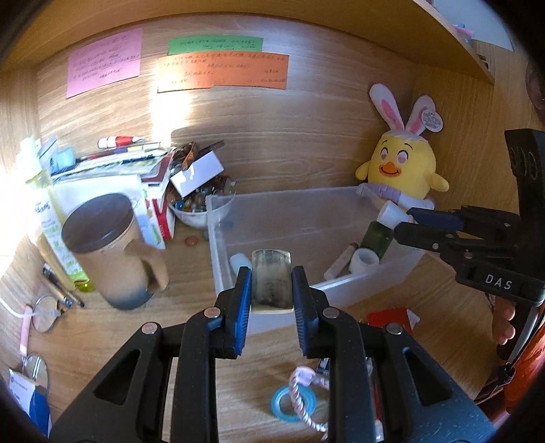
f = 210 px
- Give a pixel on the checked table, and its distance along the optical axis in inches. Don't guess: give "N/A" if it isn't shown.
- N/A
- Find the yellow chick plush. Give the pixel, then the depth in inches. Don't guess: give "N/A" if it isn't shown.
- <402, 170>, 12.7 inches
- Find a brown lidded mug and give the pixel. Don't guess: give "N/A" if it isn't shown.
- <112, 252>
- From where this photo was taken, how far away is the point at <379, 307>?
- 9.0 inches.
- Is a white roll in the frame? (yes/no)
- Yes.
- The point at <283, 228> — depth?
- 12.8 inches.
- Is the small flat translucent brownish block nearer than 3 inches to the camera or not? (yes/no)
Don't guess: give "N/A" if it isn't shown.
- No.
